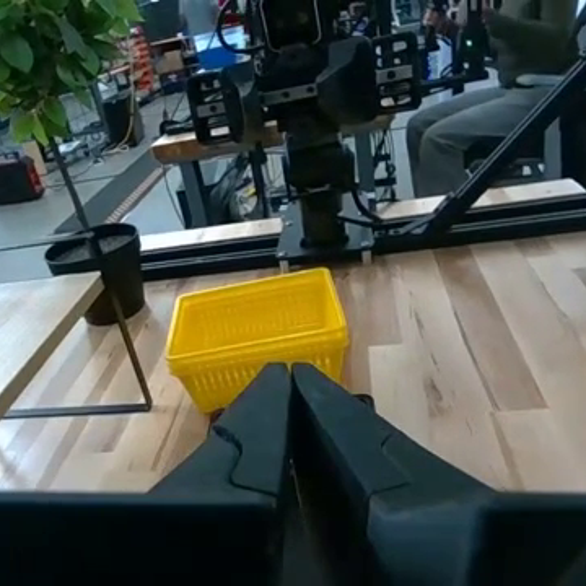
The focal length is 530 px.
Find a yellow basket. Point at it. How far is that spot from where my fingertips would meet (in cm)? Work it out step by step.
Where the fingertips would meet: pixel (296, 389), depth ~ 11.0 cm
Yellow basket: pixel (267, 319), depth ~ 53.6 cm
Ahead = object depth - fingertip depth = 53.6 - 11.0 = 42.6 cm
Right of the fingertips ~ 1.0 cm
Down from the fingertips ~ 0.3 cm
Straight-line distance = sqrt(ahead**2 + right**2 + down**2) = sqrt(42.6**2 + 1.0**2 + 0.3**2) = 42.6 cm
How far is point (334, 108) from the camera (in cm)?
40.9
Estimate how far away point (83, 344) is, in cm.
64.7
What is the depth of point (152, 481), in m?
0.42
